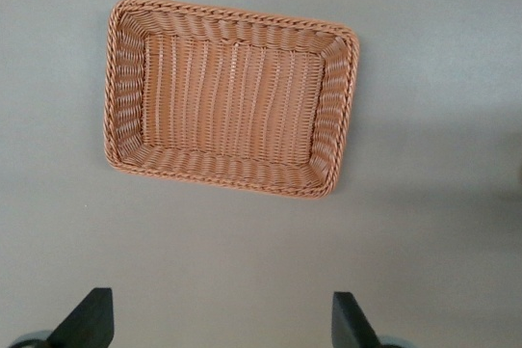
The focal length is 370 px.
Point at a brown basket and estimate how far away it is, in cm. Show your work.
Location: (234, 98)
Edge pixels: (106, 81), (349, 114)
Apparent size = √((349 - 106)² + (114 - 81)²) = 245 px
Actual size ≈ 33.8 cm
Distance = focal length · actual size / apparent size = 370 · 33.8 / 245 = 51.0 cm
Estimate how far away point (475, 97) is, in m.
0.549
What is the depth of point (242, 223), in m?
0.604
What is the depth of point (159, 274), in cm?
62.9
